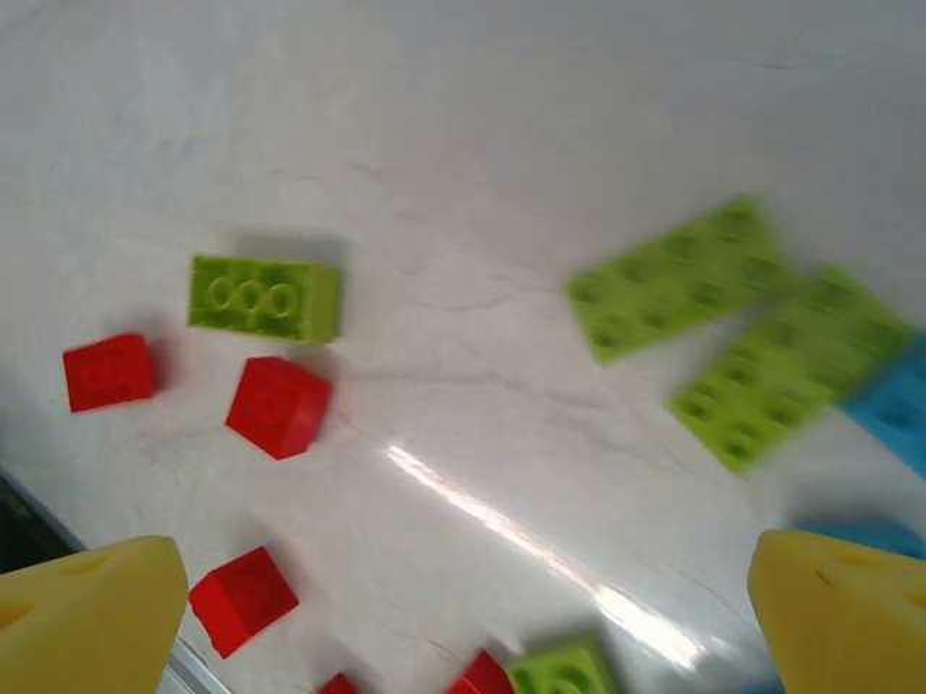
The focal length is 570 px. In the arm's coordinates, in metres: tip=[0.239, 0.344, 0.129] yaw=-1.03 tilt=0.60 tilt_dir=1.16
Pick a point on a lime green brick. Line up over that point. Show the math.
Lime green brick: pixel (239, 295)
Going straight down, the gripper lands at: (585, 452)
Gap right in the image ≈ -0.136 m
Gap up in the image ≈ 0.062 m
Image right, in the arm's axes = (cos(yaw), sin(yaw)) = (cos(-1.03), sin(-1.03)) = (0.515, -0.857)
Image up, in the arm's axes = (-sin(yaw), cos(yaw)) = (0.857, 0.515)
Move = gap right × image right + gap up × image up = -0.136 × (0.515, -0.857) + 0.062 × (0.857, 0.515) = (-0.017, 0.148) m
New position = tip + move = (0.239, 0.344) + (-0.017, 0.148) = (0.222, 0.492) m
Length of the move = √((-0.017)² + 0.148²) = 0.149 m
Lined up already (within 0.02 m)? 0.149 ≥ 0.02, so no
